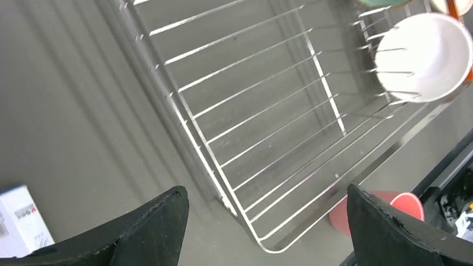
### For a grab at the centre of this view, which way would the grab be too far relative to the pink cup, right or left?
left

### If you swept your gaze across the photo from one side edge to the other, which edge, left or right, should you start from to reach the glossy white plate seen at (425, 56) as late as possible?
left

